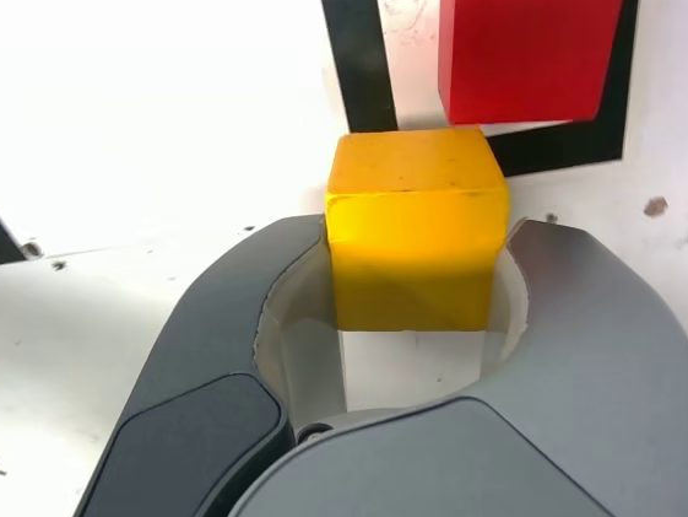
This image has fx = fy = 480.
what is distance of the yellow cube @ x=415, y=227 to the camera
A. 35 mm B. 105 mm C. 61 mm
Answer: B. 105 mm
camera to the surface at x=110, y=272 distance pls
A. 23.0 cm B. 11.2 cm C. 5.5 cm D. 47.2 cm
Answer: A. 23.0 cm
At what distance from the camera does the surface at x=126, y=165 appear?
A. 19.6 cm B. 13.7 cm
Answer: A. 19.6 cm
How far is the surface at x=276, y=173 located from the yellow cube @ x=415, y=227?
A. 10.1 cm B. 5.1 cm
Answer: A. 10.1 cm
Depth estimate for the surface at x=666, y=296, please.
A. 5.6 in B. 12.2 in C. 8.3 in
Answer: C. 8.3 in
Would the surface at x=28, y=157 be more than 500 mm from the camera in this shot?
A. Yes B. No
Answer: B. No
